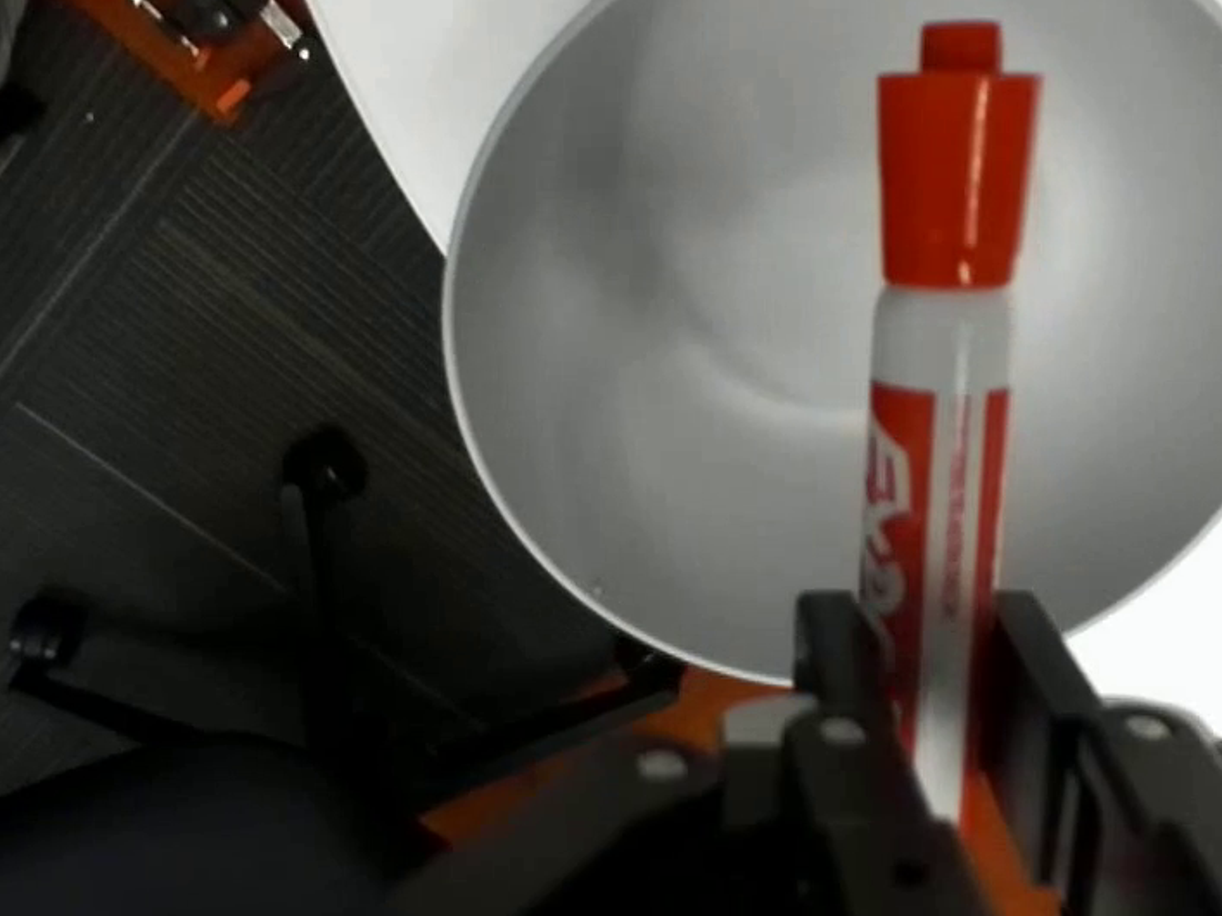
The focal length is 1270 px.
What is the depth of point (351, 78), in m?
0.286
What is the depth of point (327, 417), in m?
1.142
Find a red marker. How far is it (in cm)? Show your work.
Position in the image: (946, 344)
Endpoints: (868, 414), (1010, 425)
Size in the image = sqrt((1010 - 868)^2 + (425 - 414)^2) = 142 px
Physical size: about 1.7 cm
Depth = focal length * physical size / size in the image = 1270 * 1.7 / 142 = 15.2 cm
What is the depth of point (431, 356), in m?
1.104
